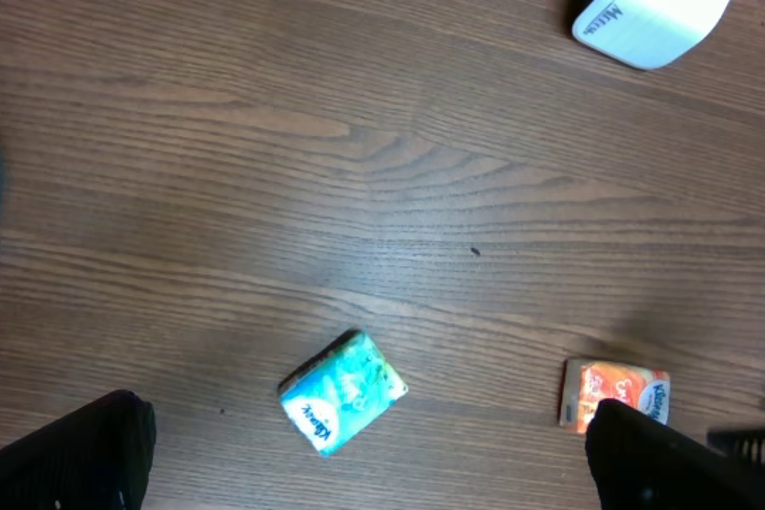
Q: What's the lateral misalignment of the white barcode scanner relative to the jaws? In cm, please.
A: Right by 20.7 cm.
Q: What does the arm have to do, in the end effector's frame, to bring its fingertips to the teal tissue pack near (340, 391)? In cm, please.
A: Left by 1.7 cm / down by 14.6 cm / forward by 16.7 cm.
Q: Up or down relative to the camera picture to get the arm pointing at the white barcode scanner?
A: Up.
